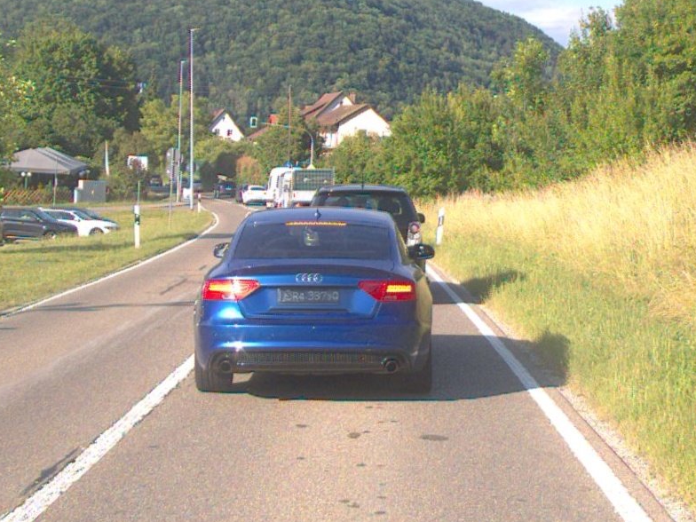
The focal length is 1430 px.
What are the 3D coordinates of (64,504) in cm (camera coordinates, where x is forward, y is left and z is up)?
(710, 136, -111)

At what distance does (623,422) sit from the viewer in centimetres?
963

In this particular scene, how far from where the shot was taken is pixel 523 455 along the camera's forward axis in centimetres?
853

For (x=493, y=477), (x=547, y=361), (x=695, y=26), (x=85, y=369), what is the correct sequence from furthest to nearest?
(x=695, y=26) > (x=547, y=361) > (x=85, y=369) > (x=493, y=477)

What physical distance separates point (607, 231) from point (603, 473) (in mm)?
14241

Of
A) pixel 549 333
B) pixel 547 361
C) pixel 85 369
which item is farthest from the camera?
pixel 549 333

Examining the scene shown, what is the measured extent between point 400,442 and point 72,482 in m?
2.12

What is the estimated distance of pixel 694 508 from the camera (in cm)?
713

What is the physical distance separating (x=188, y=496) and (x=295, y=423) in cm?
239

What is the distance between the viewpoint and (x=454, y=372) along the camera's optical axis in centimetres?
1252

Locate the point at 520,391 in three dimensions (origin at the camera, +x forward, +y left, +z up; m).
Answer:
(11.24, -1.36, -0.98)

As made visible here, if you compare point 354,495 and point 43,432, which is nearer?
point 354,495

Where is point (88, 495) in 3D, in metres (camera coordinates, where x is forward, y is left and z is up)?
(7.39, 1.30, -1.12)

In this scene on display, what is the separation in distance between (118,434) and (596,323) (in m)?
6.00

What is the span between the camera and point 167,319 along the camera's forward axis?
17622 mm

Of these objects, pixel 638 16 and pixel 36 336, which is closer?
pixel 36 336

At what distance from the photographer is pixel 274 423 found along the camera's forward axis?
9.80 meters

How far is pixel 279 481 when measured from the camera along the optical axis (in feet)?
25.4

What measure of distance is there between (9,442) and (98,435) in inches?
21.6

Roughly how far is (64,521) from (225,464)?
5.23 feet

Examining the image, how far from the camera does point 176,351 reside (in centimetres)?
1396

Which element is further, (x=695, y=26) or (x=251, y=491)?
(x=695, y=26)

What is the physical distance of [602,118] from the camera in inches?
1542
